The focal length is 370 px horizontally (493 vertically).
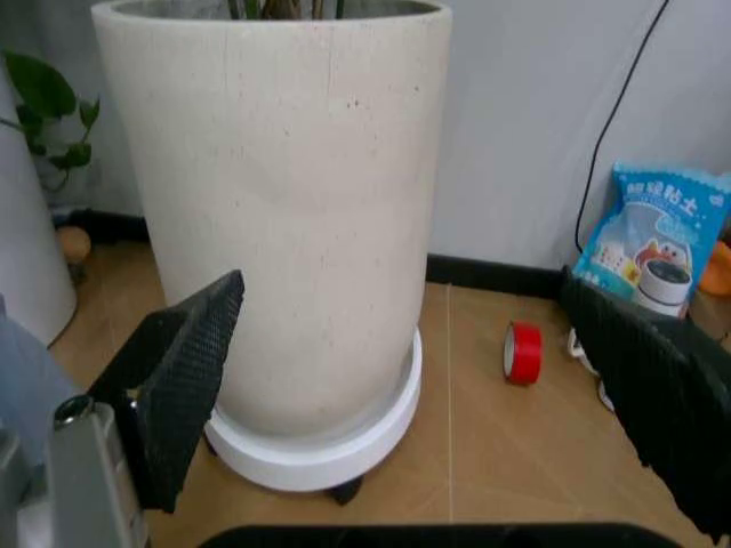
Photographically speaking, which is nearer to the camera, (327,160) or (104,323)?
(327,160)

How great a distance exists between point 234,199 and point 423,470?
1.523 feet

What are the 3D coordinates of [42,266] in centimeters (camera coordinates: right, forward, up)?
(-68.0, 77.4, 1.9)

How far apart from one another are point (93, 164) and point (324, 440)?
38.60 inches

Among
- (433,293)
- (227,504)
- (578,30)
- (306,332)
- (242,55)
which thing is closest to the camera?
(242,55)

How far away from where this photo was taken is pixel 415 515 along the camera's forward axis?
0.573 m

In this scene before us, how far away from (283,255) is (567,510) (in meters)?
0.541

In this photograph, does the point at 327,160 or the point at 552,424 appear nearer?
the point at 327,160

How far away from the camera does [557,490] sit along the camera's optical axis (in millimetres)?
605

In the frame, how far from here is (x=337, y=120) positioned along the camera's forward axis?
0.332 m

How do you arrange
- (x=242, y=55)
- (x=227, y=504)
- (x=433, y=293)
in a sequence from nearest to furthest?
1. (x=242, y=55)
2. (x=227, y=504)
3. (x=433, y=293)

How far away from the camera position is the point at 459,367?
785mm

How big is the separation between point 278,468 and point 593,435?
56.7cm

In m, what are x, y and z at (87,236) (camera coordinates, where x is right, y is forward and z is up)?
(-0.770, 1.019, 0.087)

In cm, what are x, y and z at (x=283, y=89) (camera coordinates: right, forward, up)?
(-6.7, 31.1, 12.0)

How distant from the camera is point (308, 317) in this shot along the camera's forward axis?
41.2cm

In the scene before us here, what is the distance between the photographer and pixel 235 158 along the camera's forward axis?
334mm

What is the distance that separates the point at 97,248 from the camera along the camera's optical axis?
1.092m

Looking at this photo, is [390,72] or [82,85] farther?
[82,85]

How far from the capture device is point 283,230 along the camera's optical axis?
14.33 inches

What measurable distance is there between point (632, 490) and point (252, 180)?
2.271 feet

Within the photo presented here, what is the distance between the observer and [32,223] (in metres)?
0.747

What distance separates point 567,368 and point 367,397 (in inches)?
20.18
